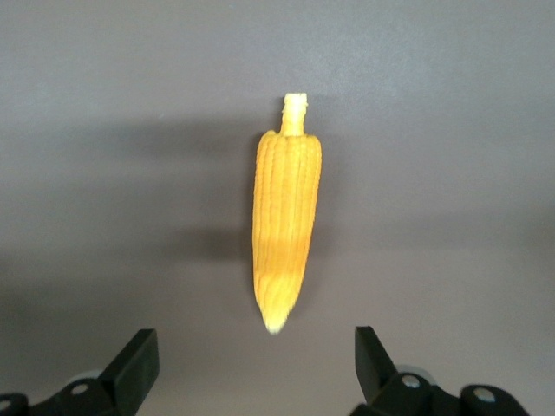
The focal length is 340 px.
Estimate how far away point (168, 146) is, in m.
0.28
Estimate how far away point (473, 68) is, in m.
0.26
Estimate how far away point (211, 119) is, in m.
0.27
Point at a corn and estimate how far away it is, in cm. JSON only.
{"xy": [290, 153], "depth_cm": 24.8}
